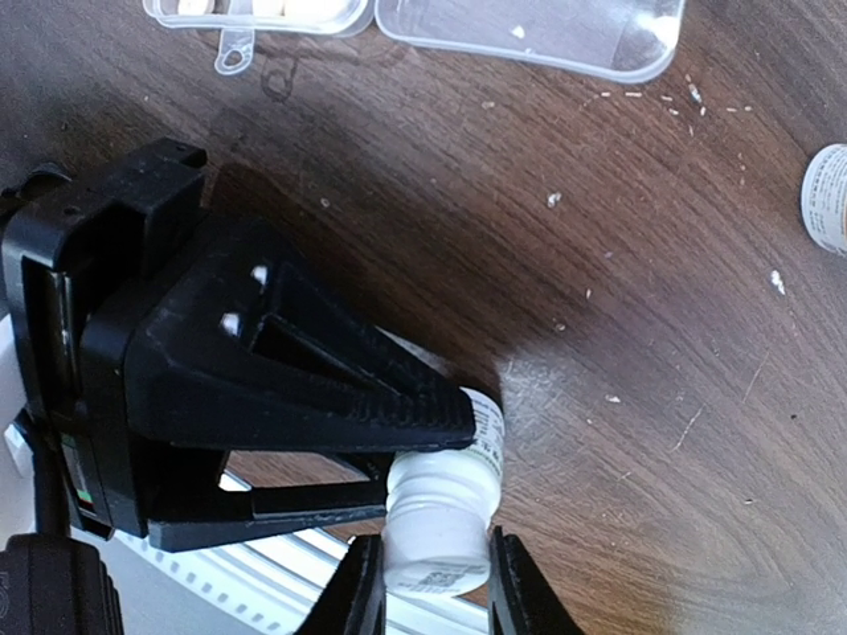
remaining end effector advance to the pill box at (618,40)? About 5.1 centimeters.
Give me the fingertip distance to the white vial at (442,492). About 1.5 centimeters.
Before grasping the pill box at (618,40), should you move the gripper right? Yes.
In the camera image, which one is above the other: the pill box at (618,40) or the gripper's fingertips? The pill box at (618,40).
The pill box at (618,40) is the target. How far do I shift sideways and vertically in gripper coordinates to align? Right 4.6 centimeters, then up 11.4 centimeters.
